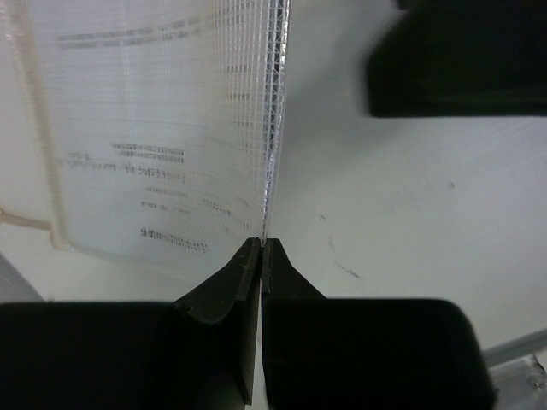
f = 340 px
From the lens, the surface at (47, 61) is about 8.9 inches away.
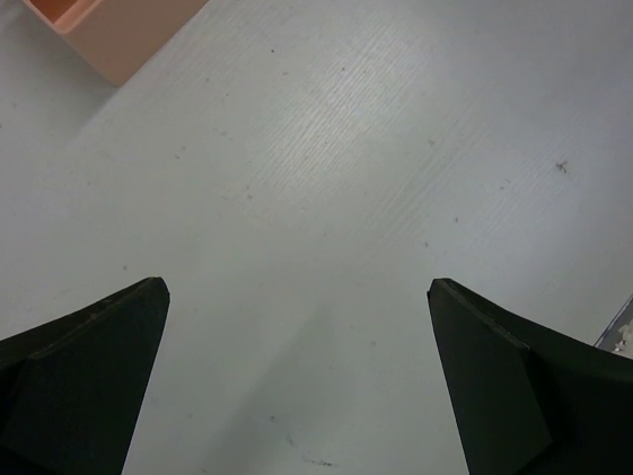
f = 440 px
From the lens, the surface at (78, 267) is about 12.0 inches away.
